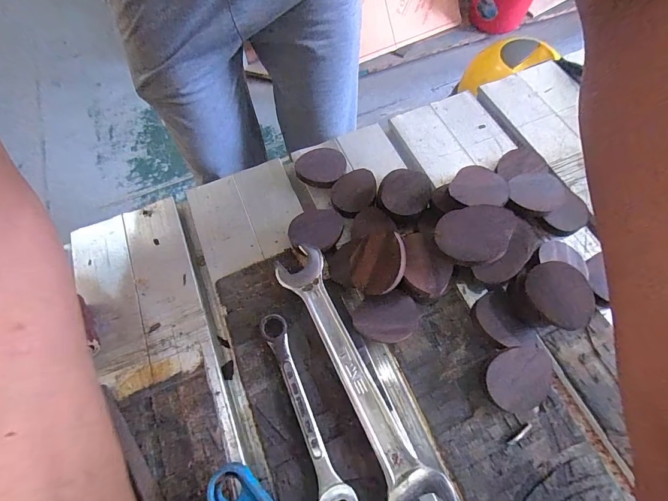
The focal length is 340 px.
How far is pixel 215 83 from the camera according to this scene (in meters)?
0.54

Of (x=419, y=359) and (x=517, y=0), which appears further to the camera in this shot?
(x=517, y=0)

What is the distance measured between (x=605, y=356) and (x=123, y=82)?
6.095ft

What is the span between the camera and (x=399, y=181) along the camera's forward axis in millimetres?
278

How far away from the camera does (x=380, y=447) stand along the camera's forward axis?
0.676ft

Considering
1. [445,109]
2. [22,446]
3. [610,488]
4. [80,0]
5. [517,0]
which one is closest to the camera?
[22,446]

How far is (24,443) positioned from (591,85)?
298 mm

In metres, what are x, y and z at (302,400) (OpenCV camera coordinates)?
(-0.020, 0.097, 0.221)

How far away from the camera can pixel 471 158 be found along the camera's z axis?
0.31 m

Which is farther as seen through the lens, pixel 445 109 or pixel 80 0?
pixel 80 0

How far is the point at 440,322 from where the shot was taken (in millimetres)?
243

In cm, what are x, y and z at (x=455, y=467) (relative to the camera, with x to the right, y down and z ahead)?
(7.4, 13.1, 20.7)

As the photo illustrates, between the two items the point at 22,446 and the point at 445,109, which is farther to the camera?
the point at 445,109

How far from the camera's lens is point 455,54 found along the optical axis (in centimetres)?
139.9

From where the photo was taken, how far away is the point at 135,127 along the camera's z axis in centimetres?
135.1

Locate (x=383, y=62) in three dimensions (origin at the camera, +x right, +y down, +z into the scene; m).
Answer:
(0.204, -0.772, 1.408)

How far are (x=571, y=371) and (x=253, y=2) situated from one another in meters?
0.55

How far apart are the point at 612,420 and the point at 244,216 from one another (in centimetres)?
29.4

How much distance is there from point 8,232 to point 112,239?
0.12 meters

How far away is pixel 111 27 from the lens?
155.9 cm

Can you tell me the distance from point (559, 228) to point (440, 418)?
0.17 meters

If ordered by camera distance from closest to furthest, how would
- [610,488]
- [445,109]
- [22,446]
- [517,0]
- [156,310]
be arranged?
[22,446] < [610,488] < [156,310] < [445,109] < [517,0]

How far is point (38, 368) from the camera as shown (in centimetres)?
14.1
